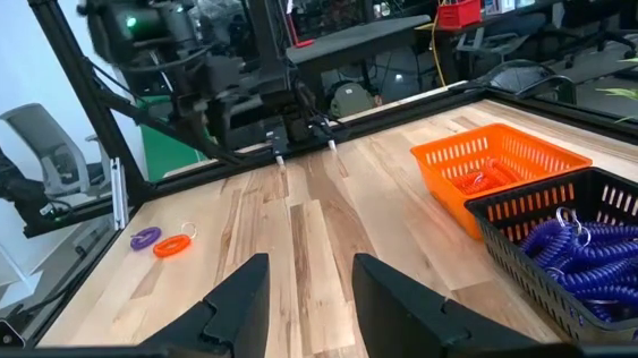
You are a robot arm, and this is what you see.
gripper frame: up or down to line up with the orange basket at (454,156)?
Down

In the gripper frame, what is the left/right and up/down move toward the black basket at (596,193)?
Right: 25.0 cm / down: 4.1 cm

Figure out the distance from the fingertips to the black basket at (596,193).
About 31.7 cm

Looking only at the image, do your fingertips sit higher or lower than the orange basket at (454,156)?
Lower

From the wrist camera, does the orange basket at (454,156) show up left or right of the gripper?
Right

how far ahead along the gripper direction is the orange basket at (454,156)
About 34.4 cm

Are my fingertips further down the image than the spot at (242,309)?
No

